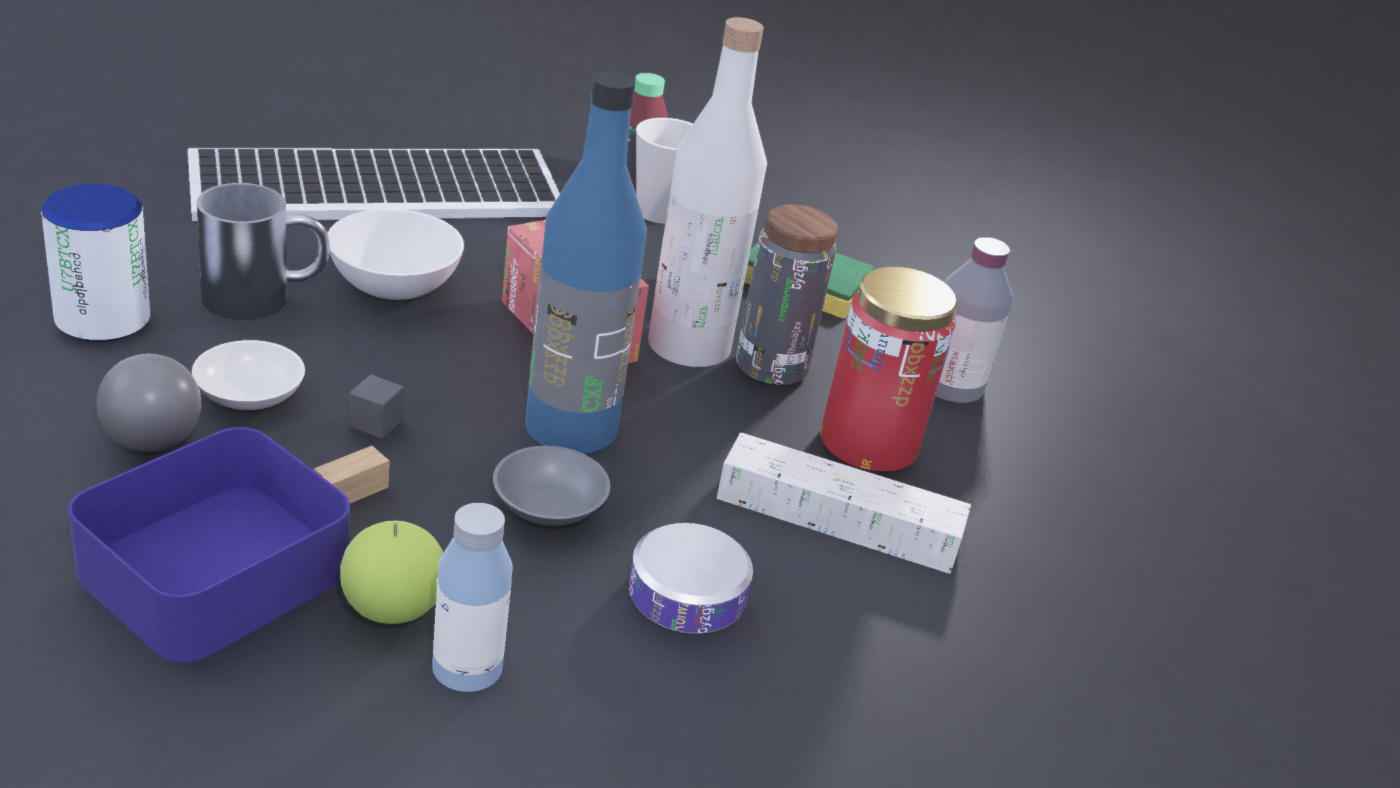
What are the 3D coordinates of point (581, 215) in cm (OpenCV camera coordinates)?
(-8.6, -12.9, 105.2)

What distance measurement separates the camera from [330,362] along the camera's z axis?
1212 millimetres

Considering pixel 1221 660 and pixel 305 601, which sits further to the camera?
pixel 1221 660

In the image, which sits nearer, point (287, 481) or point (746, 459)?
point (287, 481)

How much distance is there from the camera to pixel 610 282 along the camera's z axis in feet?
3.525

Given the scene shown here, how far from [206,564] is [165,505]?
0.195 feet

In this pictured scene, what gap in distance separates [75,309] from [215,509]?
0.249 m

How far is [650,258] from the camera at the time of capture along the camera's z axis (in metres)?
1.438

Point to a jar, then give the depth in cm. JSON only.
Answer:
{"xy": [786, 294], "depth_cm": 122.3}

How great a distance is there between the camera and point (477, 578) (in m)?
0.885

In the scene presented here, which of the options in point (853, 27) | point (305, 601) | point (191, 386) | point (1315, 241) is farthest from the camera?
point (853, 27)

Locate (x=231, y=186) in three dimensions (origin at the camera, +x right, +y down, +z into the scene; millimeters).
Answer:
(-399, -177, 1243)

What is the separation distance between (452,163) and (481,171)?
32mm

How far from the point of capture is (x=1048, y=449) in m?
1.265

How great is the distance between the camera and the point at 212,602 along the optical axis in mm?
907

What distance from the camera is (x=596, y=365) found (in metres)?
1.114

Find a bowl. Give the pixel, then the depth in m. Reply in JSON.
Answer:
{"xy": [395, 252], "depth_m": 1.353}

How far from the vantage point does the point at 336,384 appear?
3.896ft

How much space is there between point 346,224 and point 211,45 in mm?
516
